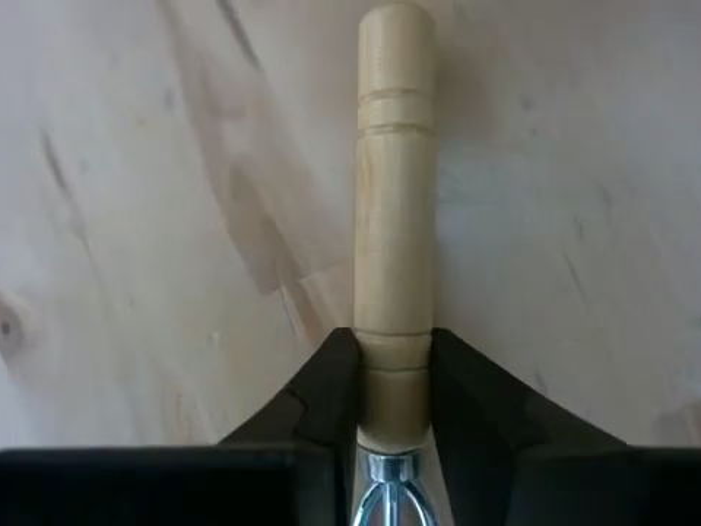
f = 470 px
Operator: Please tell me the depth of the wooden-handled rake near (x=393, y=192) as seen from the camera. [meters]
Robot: 0.092 m
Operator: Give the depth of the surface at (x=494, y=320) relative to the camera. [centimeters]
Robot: 10.3 cm
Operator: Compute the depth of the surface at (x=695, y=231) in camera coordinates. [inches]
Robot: 4.0 in
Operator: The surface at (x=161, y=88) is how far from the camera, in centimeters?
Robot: 10.6 cm
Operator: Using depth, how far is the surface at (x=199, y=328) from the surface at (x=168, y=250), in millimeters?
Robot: 19 mm
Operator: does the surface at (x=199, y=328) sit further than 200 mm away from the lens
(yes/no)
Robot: no
